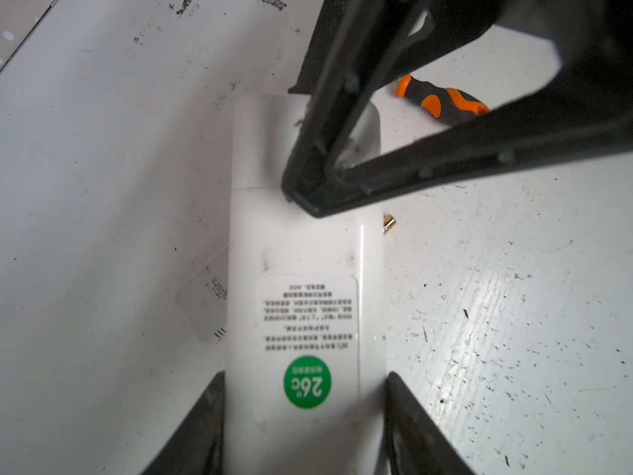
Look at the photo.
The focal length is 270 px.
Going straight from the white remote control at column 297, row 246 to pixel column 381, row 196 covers 3.2 cm.
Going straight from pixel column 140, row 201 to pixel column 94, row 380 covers 14.7 cm.
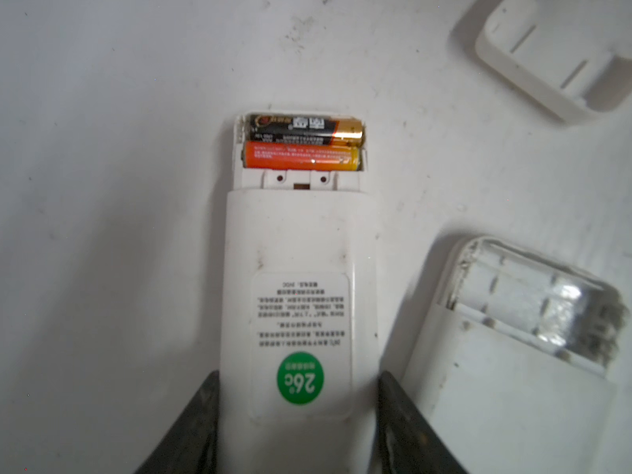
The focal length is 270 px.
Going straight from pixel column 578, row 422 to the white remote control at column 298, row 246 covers 10.0 cm.
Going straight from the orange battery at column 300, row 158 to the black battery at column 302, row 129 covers 1.1 cm.
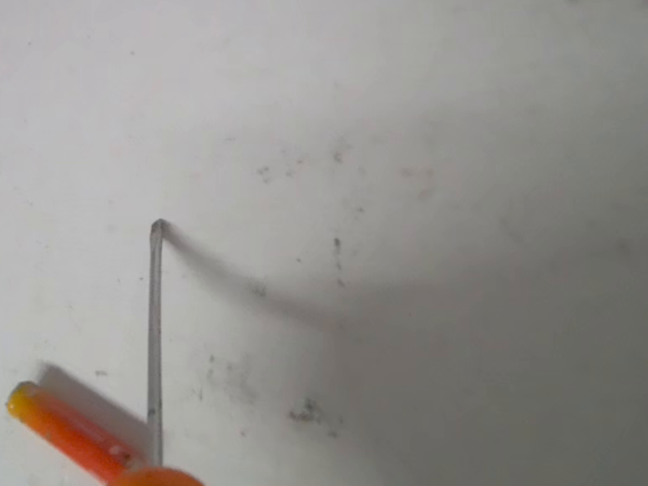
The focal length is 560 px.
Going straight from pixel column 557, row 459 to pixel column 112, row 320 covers 10.3 cm.
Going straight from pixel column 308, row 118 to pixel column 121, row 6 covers 7.8 cm.
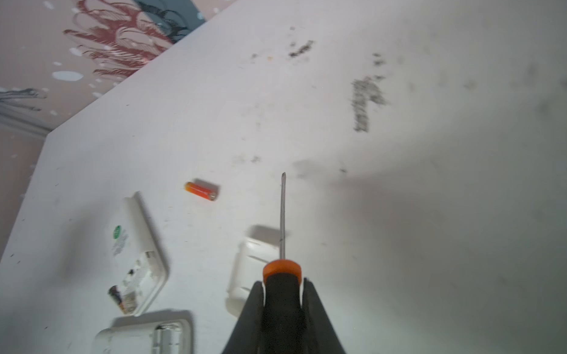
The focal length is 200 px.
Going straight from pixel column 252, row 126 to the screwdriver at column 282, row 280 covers 15.8 cm.
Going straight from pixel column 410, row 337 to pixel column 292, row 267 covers 8.4 cm.
